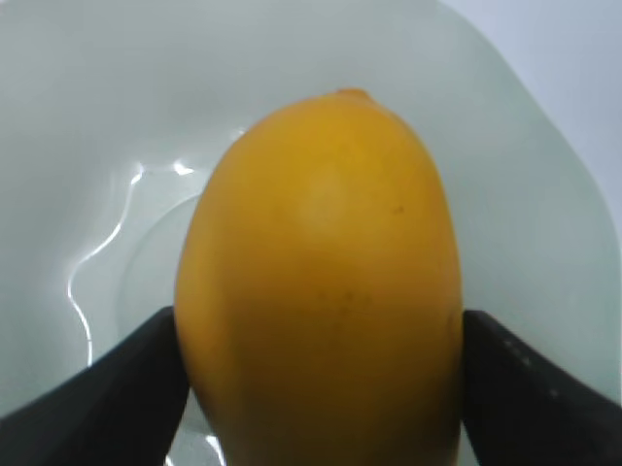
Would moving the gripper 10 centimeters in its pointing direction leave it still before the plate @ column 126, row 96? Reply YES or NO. NO
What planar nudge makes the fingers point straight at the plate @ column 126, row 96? left 6.2 centimeters / up 5.3 centimeters
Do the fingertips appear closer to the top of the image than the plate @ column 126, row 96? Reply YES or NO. NO
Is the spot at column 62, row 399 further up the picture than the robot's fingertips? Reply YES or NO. NO
